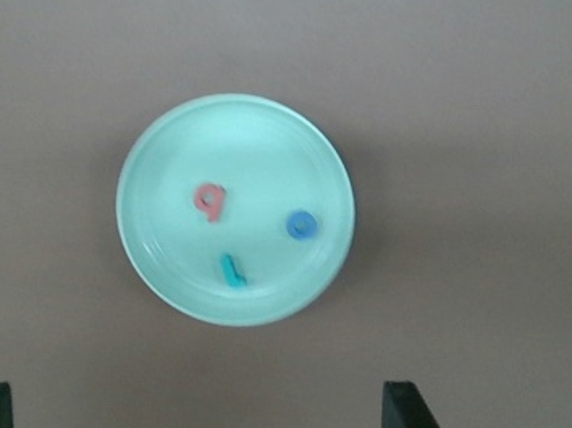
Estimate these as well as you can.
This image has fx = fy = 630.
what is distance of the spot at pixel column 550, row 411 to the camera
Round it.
60 centimetres from the camera.
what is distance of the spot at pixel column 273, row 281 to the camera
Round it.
55 centimetres from the camera.
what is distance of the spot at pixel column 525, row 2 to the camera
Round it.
50 centimetres from the camera.
